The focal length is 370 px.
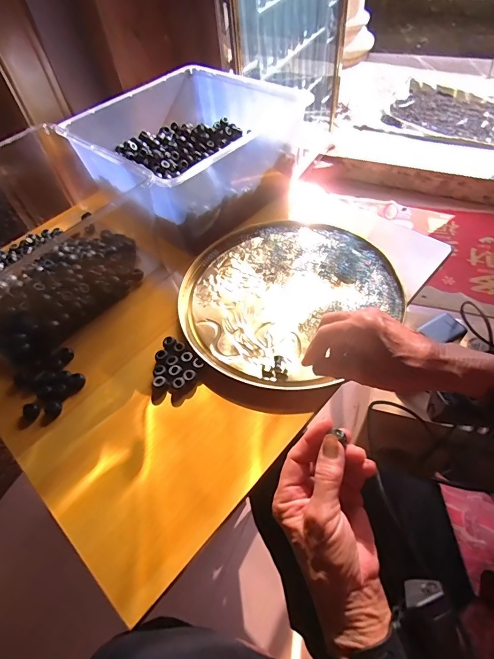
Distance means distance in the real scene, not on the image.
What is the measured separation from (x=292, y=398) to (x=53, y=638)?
1299 millimetres

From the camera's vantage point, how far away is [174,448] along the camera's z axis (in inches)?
15.89

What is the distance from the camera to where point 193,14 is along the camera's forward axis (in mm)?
726

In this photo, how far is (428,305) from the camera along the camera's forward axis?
111.6cm

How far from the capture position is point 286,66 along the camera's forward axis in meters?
1.02

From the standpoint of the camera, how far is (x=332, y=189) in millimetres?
1537

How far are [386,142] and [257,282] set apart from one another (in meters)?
1.61

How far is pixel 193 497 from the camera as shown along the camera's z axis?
0.37 metres

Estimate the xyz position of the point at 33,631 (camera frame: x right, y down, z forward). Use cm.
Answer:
(-63.6, 89.6, 111.4)

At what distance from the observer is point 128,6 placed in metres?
0.68

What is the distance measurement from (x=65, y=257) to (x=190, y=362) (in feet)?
0.90

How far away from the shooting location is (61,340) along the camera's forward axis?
0.49 meters

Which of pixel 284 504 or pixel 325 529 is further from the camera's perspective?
pixel 284 504

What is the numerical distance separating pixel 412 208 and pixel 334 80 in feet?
1.78

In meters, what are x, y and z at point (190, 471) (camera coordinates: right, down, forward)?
(-0.058, 0.146, 0.386)

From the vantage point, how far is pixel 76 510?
0.37 metres

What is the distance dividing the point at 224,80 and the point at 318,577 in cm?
75.5

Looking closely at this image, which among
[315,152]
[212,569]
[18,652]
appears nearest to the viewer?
[212,569]

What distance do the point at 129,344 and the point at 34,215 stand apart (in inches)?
24.69

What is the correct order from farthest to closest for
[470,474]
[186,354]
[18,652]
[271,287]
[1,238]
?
1. [18,652]
2. [1,238]
3. [470,474]
4. [271,287]
5. [186,354]

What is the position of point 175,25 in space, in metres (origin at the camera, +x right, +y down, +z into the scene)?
(-0.140, -0.592, 0.731)

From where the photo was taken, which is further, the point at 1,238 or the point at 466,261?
the point at 466,261

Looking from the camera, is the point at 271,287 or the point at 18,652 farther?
the point at 18,652
